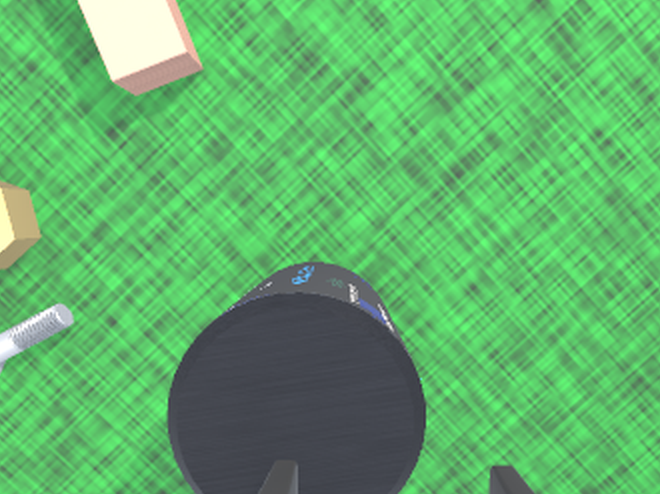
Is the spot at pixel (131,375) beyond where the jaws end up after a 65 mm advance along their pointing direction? yes
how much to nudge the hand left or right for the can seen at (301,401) left 2.5 cm
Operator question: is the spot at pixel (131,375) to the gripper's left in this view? yes
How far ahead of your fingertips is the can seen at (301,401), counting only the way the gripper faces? approx. 0.7 cm
